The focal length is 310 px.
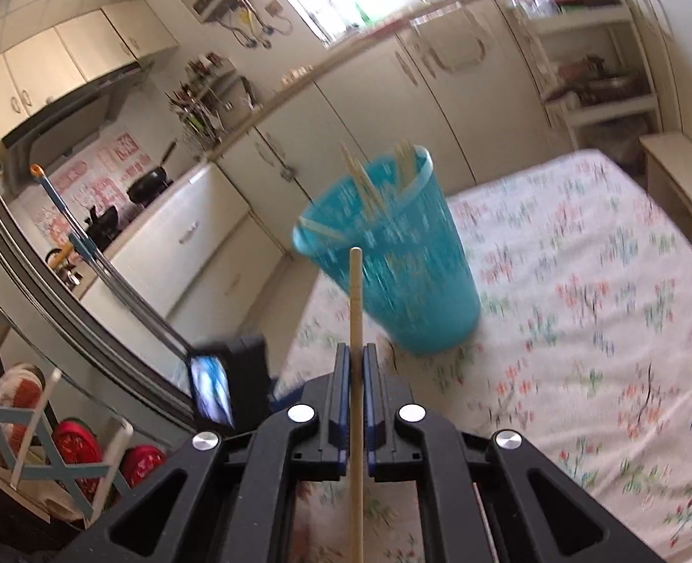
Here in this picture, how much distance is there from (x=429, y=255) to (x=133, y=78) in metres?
1.936

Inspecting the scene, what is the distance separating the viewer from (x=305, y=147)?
1228 millimetres

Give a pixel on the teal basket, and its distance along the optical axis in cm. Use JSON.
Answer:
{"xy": [397, 264], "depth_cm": 21.0}

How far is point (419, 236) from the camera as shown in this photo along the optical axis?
20.5cm

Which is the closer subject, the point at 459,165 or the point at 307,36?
the point at 459,165

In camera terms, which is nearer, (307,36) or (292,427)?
(292,427)

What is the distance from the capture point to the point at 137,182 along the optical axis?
1311 millimetres

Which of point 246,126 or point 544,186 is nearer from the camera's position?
point 544,186

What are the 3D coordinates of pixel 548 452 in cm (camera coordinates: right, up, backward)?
(13.7, -11.9, -15.2)

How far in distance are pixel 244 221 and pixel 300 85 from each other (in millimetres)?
776

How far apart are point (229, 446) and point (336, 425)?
30 mm

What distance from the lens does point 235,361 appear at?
170 mm

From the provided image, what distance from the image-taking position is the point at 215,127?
5.375ft

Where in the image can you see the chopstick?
[356, 323]

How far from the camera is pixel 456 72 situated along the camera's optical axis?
805mm

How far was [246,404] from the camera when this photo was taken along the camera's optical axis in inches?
6.54

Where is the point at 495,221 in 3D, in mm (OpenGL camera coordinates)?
(193, 78, -358)

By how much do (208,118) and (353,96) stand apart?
114.4 cm

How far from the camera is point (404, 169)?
0.255 metres
